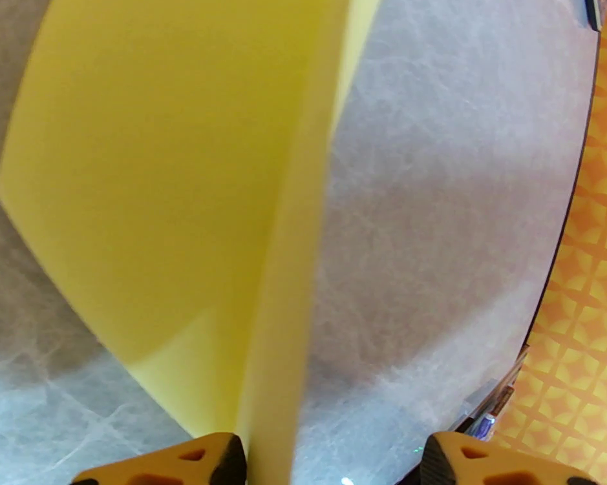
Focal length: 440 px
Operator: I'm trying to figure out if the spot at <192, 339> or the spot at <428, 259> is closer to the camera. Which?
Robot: It looks like the spot at <192, 339> is nearer.
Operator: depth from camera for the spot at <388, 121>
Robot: Estimated at 16.1 centimetres.
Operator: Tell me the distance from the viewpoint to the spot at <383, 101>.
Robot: Approximately 15.5 centimetres.
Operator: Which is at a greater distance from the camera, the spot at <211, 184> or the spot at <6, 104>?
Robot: The spot at <211, 184> is the more distant one.
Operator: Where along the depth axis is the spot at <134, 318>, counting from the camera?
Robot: 11.3 centimetres from the camera.
